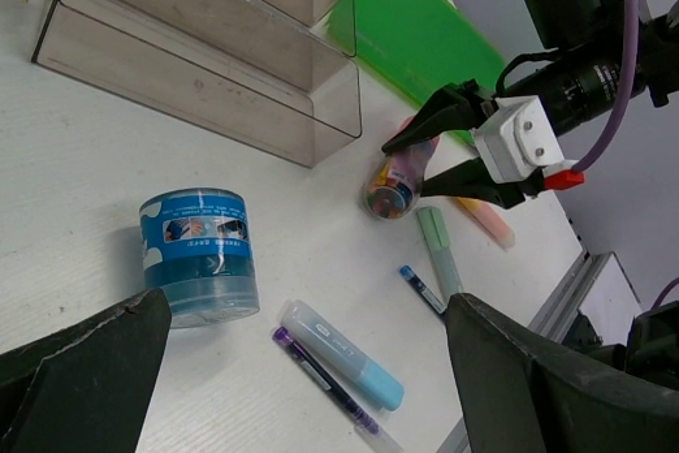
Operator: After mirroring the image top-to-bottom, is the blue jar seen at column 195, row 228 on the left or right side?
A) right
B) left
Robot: B) left
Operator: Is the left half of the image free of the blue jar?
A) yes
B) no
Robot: B) no
